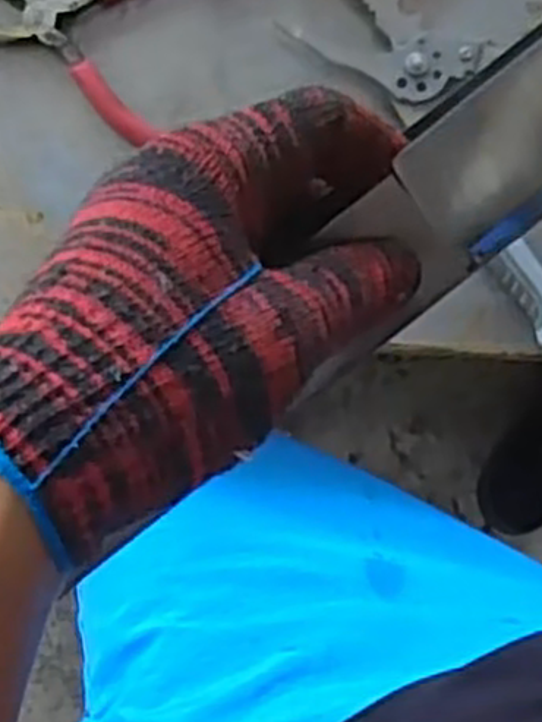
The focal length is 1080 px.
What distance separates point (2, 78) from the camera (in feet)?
1.709

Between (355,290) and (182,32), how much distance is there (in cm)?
28.6

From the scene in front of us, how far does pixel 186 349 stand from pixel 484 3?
34.6cm

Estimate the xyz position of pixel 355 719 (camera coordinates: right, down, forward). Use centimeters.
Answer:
(3.5, 15.0, 45.6)

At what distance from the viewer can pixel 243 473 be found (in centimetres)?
55.6

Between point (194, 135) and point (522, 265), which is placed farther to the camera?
point (522, 265)

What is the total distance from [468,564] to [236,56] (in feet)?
0.889

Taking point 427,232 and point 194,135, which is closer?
point 194,135

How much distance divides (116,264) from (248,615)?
287 mm

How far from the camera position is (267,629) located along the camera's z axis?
494mm

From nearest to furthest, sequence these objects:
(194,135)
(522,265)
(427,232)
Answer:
(194,135) < (427,232) < (522,265)

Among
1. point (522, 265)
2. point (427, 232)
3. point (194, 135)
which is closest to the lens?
point (194, 135)

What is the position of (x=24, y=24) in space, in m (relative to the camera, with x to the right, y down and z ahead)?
(-0.119, -0.162, 0.515)

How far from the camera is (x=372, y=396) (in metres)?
1.280

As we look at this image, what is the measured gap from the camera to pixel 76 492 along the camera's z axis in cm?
23.7

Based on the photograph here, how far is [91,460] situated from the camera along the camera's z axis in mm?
235

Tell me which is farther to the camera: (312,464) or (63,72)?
(312,464)

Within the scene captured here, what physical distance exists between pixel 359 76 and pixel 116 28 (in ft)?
0.392

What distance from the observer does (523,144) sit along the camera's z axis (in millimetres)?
309

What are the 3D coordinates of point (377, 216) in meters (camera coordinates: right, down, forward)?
(0.028, -0.040, 0.306)

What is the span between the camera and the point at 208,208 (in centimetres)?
25.9

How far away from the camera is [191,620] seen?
49.6 centimetres

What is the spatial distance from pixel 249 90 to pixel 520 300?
0.531ft
